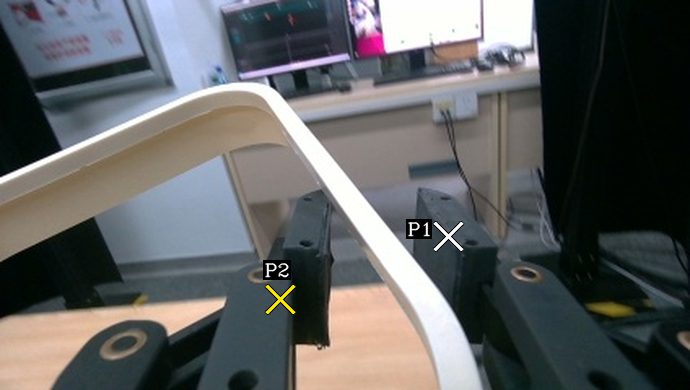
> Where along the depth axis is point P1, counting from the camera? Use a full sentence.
Seen from the camera, point P1 lies at a depth of 0.08 m.
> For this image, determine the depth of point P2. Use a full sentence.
The photo places point P2 at a depth of 0.06 m.
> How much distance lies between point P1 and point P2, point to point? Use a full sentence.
distance from point P1 to point P2 is roughly 0.04 m
